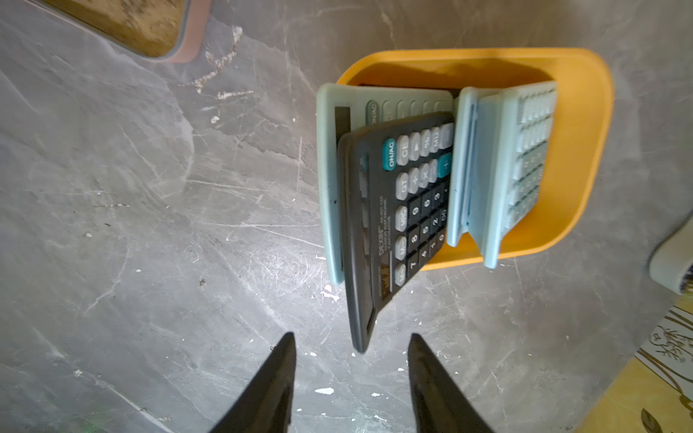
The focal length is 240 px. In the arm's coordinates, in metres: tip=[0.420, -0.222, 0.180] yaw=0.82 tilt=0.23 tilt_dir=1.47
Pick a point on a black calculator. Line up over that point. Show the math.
Black calculator: at (378, 224)
Spot straight below the gripper: (331, 268)
Gap right in the image ≈ 0.029 m
Gap up in the image ≈ 0.024 m
Image right, in the arm's axes = (cos(yaw), sin(yaw)) = (cos(0.82), sin(0.82)) = (0.682, 0.731)
Image up, in the arm's axes = (-sin(yaw), cos(yaw)) = (-0.731, 0.682)
Move = gap right × image right + gap up × image up = 0.029 × (0.682, 0.731) + 0.024 × (-0.731, 0.682) = (0.002, 0.038) m
Goal = tip + move = (0.420, -0.222) + (0.002, 0.038) = (0.422, -0.184) m
Length of the move = √(0.002² + 0.038²) = 0.038 m
Lined up to begin with (within 0.02 m)? 0.038 ≥ 0.02, so no
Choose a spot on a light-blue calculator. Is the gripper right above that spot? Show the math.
Light-blue calculator: at (329, 169)
Spot straight below the gripper: (331, 268)
Gap right in the image ≈ 0.002 m
Gap up in the image ≈ 0.057 m
Image right, in the arm's axes = (cos(yaw), sin(yaw)) = (cos(0.82), sin(0.82)) = (0.682, 0.731)
Image up, in the arm's axes = (-sin(yaw), cos(yaw)) = (-0.731, 0.682)
Move = gap right × image right + gap up × image up = 0.002 × (0.682, 0.731) + 0.057 × (-0.731, 0.682) = (-0.040, 0.040) m
Goal = tip + move = (0.420, -0.222) + (-0.040, 0.040) = (0.380, -0.182) m
Length of the move = √((-0.040)² + 0.040²) = 0.057 m
Lined up (within 0.02 m)? 0.057 ≥ 0.02, so no
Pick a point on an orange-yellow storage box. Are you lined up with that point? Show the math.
Orange-yellow storage box: at (585, 150)
Spot straight below the gripper: (331, 268)
Gap right in the image ≈ 0.244 m
Gap up in the image ≈ 0.054 m
Image right, in the arm's axes = (cos(yaw), sin(yaw)) = (cos(0.82), sin(0.82)) = (0.682, 0.731)
Image up, in the arm's axes = (-sin(yaw), cos(yaw)) = (-0.731, 0.682)
Move = gap right × image right + gap up × image up = 0.244 × (0.682, 0.731) + 0.054 × (-0.731, 0.682) = (0.127, 0.215) m
Goal = tip + move = (0.420, -0.222) + (0.127, 0.215) = (0.547, -0.007) m
Length of the move = √(0.127² + 0.215²) = 0.250 m
Lined up (within 0.02 m)? 0.250 ≥ 0.02, so no
